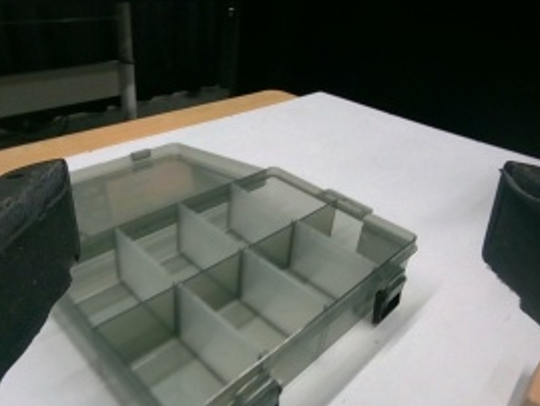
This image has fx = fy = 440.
the point at (294, 125) distance from viewpoint = 57 centimetres
range the point at (382, 65) to the point at (294, 125) = 63 centimetres
the point at (362, 57) compared to the point at (492, 332), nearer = the point at (492, 332)
closer one (the point at (408, 169), the point at (382, 65)) = the point at (408, 169)
